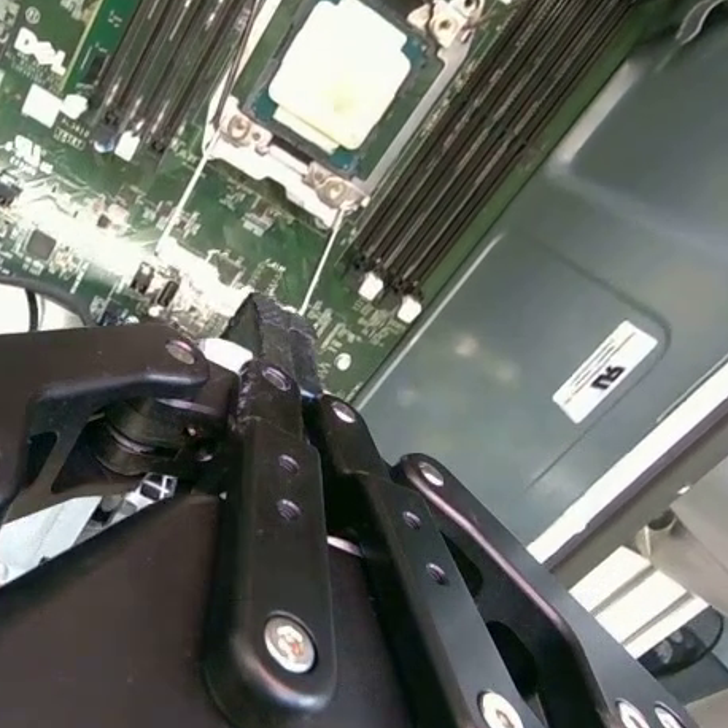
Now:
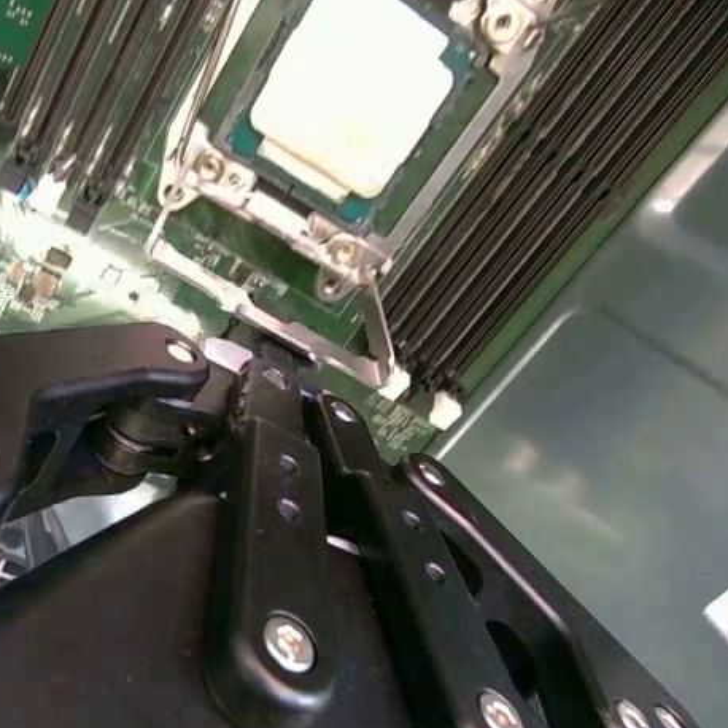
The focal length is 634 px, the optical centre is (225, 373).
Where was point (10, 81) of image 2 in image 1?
[103, 66]
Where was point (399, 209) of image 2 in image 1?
[375, 158]
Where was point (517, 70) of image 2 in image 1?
[457, 58]
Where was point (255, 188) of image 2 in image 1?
[271, 143]
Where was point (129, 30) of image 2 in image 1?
[185, 31]
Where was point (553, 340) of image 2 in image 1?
[488, 256]
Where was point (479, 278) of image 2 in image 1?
[434, 211]
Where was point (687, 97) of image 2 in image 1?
[578, 78]
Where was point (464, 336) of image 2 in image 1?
[424, 255]
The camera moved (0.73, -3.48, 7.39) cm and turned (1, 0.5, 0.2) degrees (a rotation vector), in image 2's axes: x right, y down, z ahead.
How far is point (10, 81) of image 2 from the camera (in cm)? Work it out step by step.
Match in image 1: (103, 66)
Lens distortion: small
With the camera's turn undone = (103, 66) rotated by (-1, -0.5, -0.2) degrees = (97, 79)
Disparity in x = 97 − 10 = 87 px
Pixels from centre = 97 − 225 = -128 px
Depth = (focal length × move right − pixels from centre × move ahead) ÷ disparity = (634 × 0.73 − (-128) × 7.39) ÷ 87 = (462.82 − (-945.92)) ÷ 87 = 1408.74 ÷ 87 = 16.2 cm
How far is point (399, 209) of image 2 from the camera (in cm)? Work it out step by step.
Match in image 1: (375, 158)
Lens distortion: small
With the camera's turn undone = (375, 158) rotated by (-1, -0.5, -0.2) degrees = (368, 170)
Disparity in y = 170 − 209 = -39 px
Pixels from centre = 170 − 373 = -203 px
Depth = (focal length × move down − pixels from centre × move ahead) ÷ disparity = (634 × (-3.48) − (-203) × 7.39) ÷ (-39) = (-2206.32 − (-1500.17)) ÷ (-39) = -706.15 ÷ (-39) = 18.1 cm
